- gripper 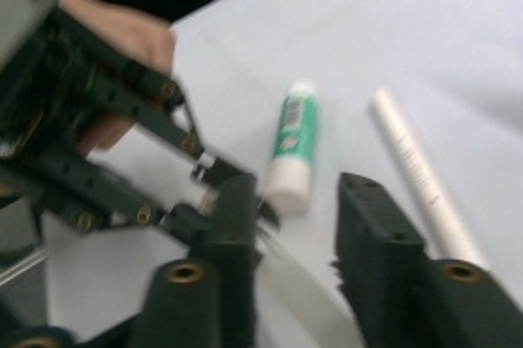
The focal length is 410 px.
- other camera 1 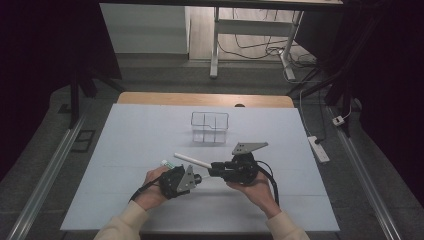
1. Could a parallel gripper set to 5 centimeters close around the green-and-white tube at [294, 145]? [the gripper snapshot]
Yes
